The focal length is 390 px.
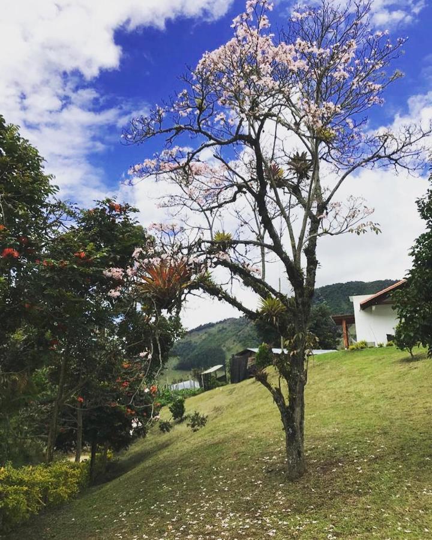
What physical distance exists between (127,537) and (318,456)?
143 inches

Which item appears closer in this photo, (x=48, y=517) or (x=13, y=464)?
(x=48, y=517)

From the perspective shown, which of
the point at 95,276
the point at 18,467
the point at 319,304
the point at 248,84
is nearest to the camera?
the point at 248,84

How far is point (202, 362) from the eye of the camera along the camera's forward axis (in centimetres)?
7831

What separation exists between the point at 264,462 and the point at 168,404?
25.2 meters

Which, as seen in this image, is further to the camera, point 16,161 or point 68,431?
point 68,431

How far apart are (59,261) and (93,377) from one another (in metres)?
4.44

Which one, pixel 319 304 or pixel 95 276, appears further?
pixel 319 304

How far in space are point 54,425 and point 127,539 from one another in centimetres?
599

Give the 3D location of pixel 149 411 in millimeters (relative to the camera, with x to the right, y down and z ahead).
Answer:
(-2758, 5903, 16359)

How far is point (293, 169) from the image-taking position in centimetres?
856

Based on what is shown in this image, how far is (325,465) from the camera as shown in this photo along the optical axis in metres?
6.84

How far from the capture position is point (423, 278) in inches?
256

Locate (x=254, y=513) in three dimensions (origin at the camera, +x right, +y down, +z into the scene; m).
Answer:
(0.54, 3.46, 5.58)

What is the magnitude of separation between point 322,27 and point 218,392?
78.4 ft

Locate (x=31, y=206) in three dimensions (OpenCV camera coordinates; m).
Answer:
(-3.70, -1.28, 7.89)

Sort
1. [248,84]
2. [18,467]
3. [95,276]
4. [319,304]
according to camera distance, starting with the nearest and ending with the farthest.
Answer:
1. [248,84]
2. [95,276]
3. [18,467]
4. [319,304]

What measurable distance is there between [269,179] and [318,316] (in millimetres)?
31482

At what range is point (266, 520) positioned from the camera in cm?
528

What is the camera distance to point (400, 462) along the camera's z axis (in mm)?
6422

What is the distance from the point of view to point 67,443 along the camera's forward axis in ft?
54.3

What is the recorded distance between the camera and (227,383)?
35.8m

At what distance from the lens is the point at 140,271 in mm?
7496
